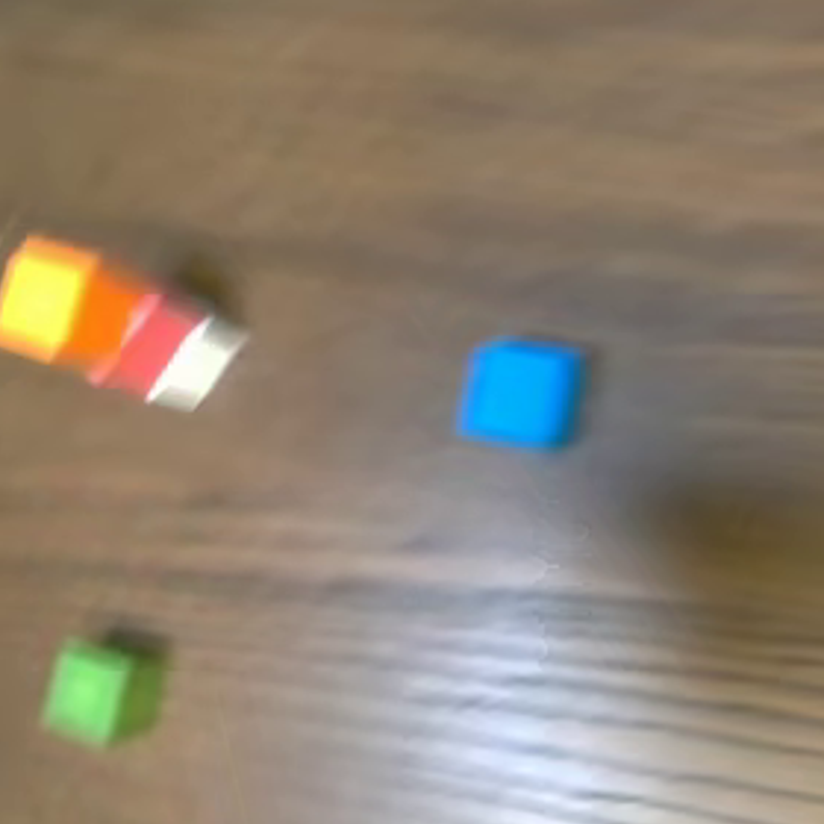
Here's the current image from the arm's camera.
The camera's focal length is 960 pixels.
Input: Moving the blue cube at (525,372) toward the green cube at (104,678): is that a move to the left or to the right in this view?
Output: left
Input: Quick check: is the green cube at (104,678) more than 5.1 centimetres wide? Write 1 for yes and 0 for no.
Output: 0
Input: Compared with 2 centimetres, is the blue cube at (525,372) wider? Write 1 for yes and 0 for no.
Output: 1
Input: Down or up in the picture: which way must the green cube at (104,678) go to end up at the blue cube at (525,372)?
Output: up
